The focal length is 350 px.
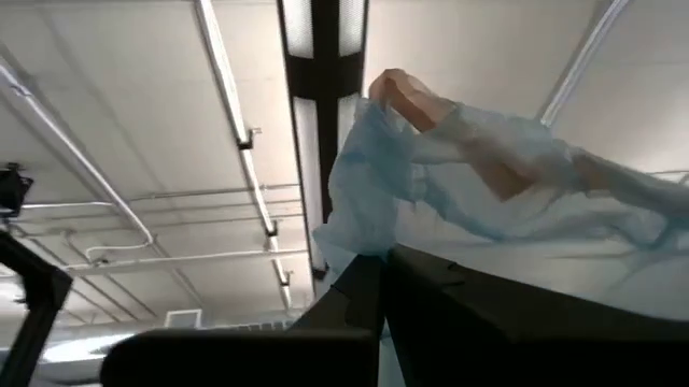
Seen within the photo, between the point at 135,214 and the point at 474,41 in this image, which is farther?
the point at 135,214

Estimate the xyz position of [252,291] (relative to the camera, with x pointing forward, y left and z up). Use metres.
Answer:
(3.394, 0.911, -0.939)

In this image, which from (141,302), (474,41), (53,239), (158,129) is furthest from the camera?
(141,302)

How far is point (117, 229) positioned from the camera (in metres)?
2.41

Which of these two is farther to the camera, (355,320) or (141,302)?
(141,302)

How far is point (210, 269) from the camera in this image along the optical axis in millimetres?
2973

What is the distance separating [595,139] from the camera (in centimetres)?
226.2

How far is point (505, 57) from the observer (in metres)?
1.59

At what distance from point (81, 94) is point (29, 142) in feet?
1.64

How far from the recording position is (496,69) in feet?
5.35

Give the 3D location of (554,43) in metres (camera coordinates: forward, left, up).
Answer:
(1.569, -0.953, 0.695)

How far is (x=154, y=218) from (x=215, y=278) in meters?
0.98

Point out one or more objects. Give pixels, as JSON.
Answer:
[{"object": "light blue bag", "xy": [361, 242]}]

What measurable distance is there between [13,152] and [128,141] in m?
0.59

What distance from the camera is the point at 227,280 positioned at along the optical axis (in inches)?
124.47

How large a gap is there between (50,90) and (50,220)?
1.17m

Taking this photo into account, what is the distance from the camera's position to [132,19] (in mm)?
1305

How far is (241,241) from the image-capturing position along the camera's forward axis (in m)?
2.72
